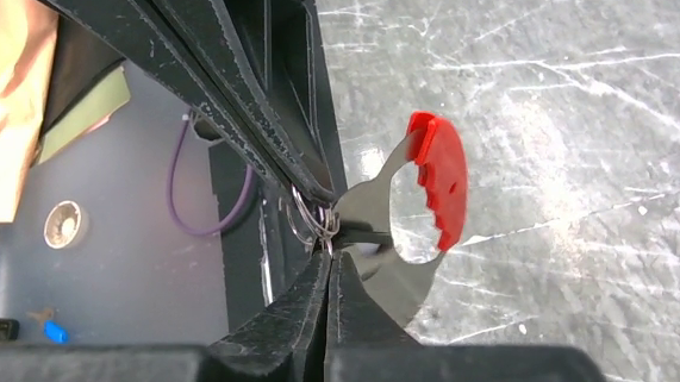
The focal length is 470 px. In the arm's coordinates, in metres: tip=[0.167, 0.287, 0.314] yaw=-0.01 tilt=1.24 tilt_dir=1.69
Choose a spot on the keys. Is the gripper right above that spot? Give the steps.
Keys: pixel (440, 180)
Where the gripper would land: (463, 330)
Error right in the picture ≈ 0.031 m (as if seen from straight overhead; perspective puts the point's pixel left of the landing spot)
Error up in the picture ≈ 0.037 m
Picture right, in the arm's axes = (cos(yaw), sin(yaw)) = (cos(-0.01), sin(-0.01)) = (1.000, -0.010)
Picture up, in the arm's axes = (-sin(yaw), cos(yaw)) = (0.010, 1.000)
Move = error right × picture right + error up × picture up = 0.031 × (1.000, -0.010) + 0.037 × (0.010, 1.000) = (0.031, 0.037) m
Goal = tip + move = (0.167, 0.287) + (0.031, 0.037) = (0.198, 0.324) m
Length of the move = √(0.031² + 0.037²) = 0.048 m
Lined up (within 0.02 m)? 0.048 ≥ 0.02, so no
